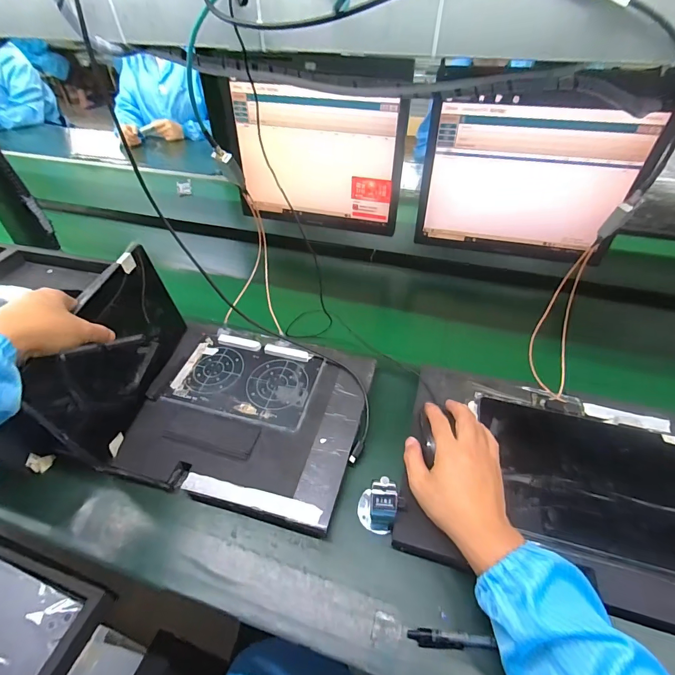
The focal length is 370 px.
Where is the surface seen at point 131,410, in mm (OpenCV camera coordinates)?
(-281, 100, 505)

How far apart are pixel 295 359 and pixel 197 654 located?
0.54 m

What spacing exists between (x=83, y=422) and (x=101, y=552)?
15.4 cm

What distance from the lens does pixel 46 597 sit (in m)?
0.47

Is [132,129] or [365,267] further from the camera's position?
[132,129]

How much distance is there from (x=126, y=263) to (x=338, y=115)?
0.48 metres

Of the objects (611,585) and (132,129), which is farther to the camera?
(132,129)

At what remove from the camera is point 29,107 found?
1.49 metres

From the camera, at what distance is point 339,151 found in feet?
2.45

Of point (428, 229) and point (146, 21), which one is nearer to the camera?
point (146, 21)

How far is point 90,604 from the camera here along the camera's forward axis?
448 millimetres

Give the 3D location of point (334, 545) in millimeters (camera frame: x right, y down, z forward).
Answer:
(-4, 239, 424)

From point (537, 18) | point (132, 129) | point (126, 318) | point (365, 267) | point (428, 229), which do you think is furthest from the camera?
point (132, 129)

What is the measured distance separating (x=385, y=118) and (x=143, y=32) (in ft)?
1.37

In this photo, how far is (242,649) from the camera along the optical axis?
0.54 metres

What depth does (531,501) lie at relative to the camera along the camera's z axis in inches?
17.34

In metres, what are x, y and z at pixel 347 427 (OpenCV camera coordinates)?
(0.014, 0.123, 0.508)

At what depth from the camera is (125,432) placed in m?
0.49

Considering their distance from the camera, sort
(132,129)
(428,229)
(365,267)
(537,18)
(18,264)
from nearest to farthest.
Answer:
(537,18) < (18,264) < (428,229) < (365,267) < (132,129)

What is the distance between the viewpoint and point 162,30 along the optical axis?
377 mm

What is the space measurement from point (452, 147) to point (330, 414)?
0.52 m

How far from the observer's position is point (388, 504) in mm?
412

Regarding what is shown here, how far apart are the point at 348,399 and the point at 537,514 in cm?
26.8
